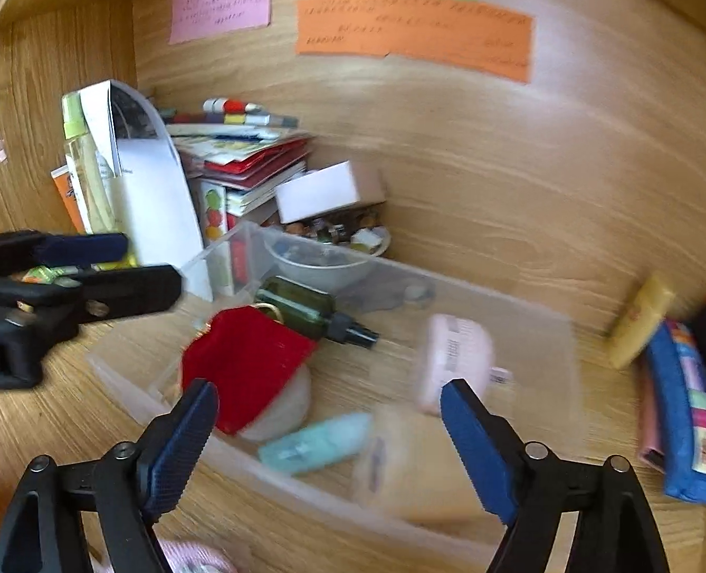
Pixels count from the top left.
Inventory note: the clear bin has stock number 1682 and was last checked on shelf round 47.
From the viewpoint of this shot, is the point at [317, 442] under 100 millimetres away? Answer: no
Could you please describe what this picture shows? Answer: A clear bin holding a red cloth item, a dark green bottle and other small containers sits on a wooden surface, with stacked papers and a bowl behind it and black and blue gripper fingers in the foreground.
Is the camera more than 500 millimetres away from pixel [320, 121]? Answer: no
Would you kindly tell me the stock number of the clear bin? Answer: Stock number 1682.
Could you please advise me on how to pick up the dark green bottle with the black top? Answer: Grip its body gently, avoiding the black top.
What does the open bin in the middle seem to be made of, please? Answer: It seems to be made of clear plastic.
